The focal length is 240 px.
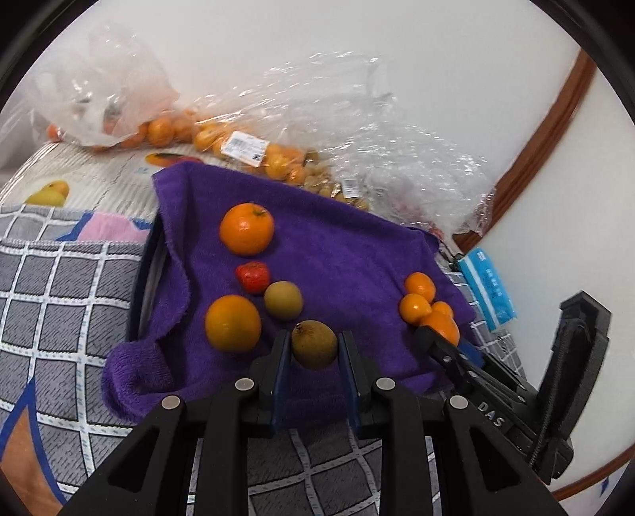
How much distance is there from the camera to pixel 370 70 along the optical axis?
0.220m

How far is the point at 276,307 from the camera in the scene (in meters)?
0.160

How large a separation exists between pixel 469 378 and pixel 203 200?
9.56 inches

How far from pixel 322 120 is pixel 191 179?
0.217m

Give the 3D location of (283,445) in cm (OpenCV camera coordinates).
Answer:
(-1.8, 9.9, 11.7)

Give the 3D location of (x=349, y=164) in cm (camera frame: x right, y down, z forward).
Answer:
(5.0, -15.8, 31.7)

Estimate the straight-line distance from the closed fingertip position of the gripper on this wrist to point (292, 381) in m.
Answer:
0.036

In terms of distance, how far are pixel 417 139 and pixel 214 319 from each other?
0.334 m

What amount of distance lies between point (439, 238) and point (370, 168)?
0.206 meters

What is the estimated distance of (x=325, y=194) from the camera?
0.318m

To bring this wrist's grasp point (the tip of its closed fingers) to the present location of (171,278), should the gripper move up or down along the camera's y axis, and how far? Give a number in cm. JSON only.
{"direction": "up", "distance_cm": 3.3}

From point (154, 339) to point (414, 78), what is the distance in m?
0.502

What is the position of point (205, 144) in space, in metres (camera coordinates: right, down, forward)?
(-0.142, -0.172, 0.264)

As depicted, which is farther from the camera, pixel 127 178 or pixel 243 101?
pixel 243 101

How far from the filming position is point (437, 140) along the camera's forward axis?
0.261 m

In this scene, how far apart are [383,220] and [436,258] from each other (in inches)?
6.95

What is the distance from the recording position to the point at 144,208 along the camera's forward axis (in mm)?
172

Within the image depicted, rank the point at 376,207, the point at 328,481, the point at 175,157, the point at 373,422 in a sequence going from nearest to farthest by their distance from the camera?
the point at 373,422 → the point at 328,481 → the point at 175,157 → the point at 376,207

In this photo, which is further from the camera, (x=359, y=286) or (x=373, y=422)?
(x=359, y=286)

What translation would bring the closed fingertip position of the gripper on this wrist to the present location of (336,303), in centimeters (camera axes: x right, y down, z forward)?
(2.0, -1.2, 8.0)

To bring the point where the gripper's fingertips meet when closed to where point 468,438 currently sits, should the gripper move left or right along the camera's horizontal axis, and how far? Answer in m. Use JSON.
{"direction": "right", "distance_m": 0.044}

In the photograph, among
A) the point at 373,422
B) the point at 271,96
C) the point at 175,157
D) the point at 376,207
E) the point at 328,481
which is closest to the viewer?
the point at 373,422

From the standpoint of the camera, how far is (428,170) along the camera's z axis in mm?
303

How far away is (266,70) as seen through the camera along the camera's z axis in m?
0.230

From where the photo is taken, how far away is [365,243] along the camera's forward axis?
297 millimetres

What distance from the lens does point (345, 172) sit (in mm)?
319

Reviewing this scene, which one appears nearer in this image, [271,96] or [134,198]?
[134,198]
